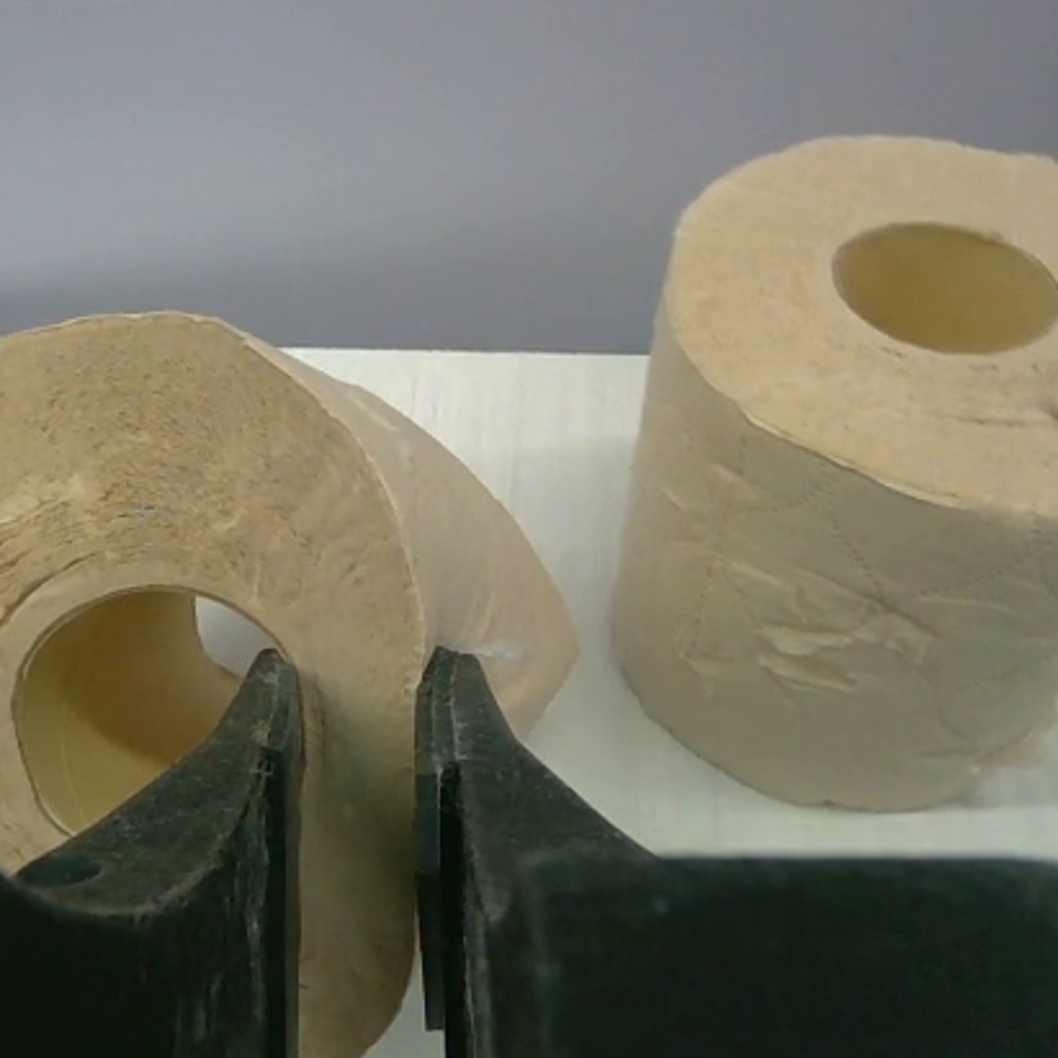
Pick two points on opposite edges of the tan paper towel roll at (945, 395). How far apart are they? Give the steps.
Actual size ≈ 14.7 cm
Opposite edges: (880, 807), (984, 153)
Apparent size = √((984 - 880)² + (807 - 153)²) = 662 px
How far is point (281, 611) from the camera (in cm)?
13.4
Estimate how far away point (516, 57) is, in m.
0.309
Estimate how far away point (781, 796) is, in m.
0.242
